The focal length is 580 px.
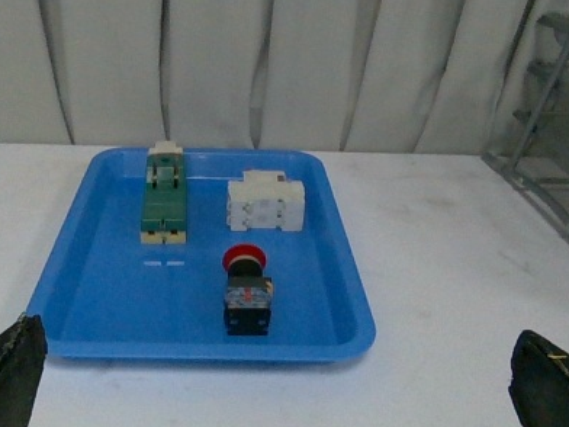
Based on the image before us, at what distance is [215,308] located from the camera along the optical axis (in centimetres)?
48.5

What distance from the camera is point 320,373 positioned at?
43.5cm

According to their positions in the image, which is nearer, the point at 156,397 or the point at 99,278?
the point at 156,397

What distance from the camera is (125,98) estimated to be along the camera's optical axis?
2.205 feet

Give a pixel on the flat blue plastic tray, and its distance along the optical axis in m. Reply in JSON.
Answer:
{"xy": [116, 283], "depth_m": 0.498}

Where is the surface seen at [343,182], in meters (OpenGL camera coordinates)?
(0.067, 0.037, -0.694)

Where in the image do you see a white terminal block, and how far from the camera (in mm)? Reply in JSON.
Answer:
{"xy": [267, 202], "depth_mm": 577}

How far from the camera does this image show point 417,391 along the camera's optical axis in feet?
1.418

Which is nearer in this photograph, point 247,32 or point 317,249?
point 317,249

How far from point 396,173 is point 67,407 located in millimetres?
478

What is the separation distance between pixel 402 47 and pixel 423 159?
0.507 ft

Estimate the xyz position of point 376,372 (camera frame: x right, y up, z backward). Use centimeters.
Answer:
(6.7, -11.8, -44.3)

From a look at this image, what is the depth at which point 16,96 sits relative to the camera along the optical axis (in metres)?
0.646

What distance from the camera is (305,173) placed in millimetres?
652

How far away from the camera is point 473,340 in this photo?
48.4cm

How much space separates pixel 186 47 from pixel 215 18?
0.152 feet

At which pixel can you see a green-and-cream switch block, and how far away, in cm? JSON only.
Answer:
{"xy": [166, 196], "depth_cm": 57.3}

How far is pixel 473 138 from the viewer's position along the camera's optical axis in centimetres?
75.9

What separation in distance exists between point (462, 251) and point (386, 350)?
172 mm

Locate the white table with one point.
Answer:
(449, 414)

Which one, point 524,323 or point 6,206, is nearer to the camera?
point 524,323
